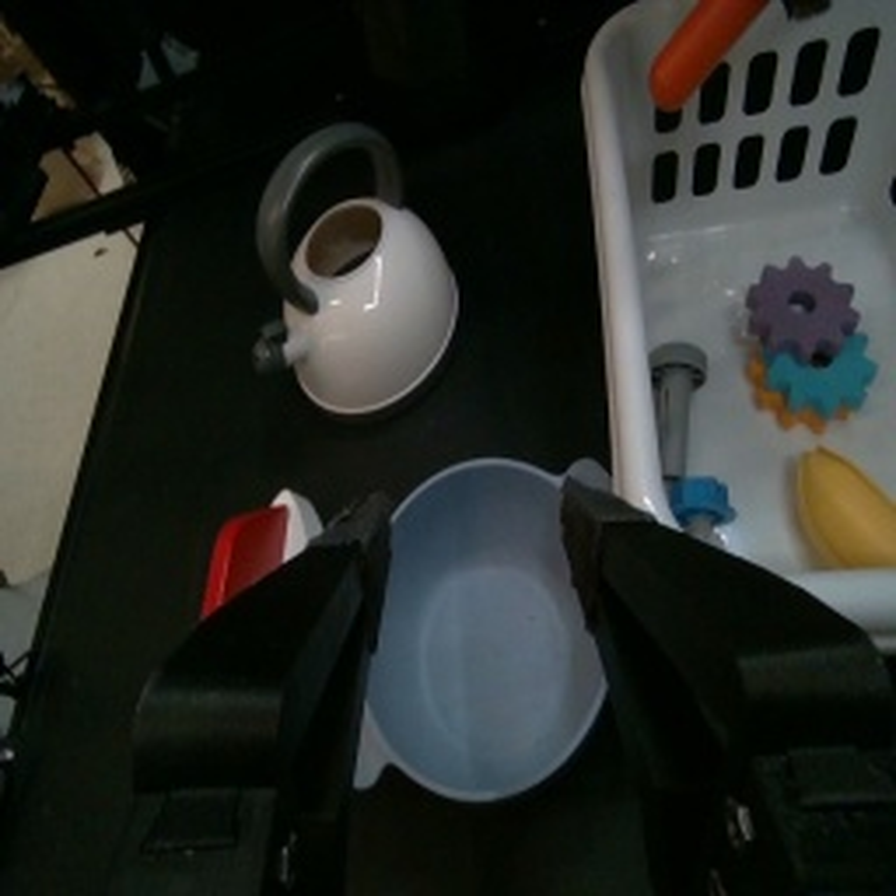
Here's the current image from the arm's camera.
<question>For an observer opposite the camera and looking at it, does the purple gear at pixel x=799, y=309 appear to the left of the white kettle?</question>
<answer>yes</answer>
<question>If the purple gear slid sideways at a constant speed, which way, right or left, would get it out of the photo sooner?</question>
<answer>right</answer>
